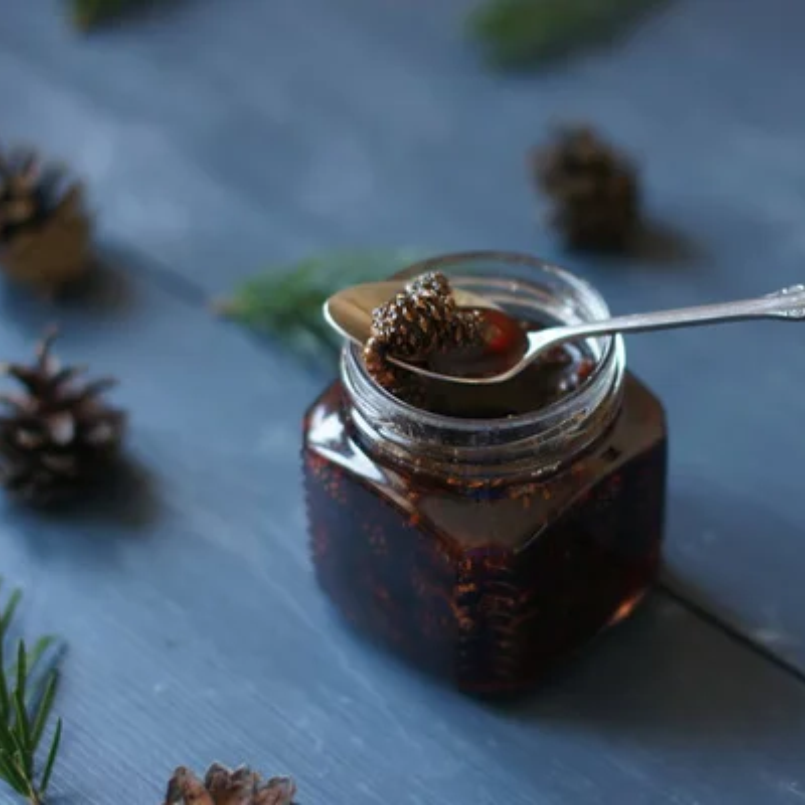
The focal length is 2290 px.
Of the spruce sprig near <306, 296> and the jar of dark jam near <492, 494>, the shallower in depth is the jar of dark jam.
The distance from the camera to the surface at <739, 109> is six hundred thirty-two millimetres.
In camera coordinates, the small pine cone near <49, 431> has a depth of five hundred twenty-two millimetres.
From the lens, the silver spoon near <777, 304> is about four hundred fifty-five millimetres away.
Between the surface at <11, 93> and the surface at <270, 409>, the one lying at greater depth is the surface at <11, 93>.
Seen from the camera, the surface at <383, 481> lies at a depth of four hundred sixty-eight millimetres.
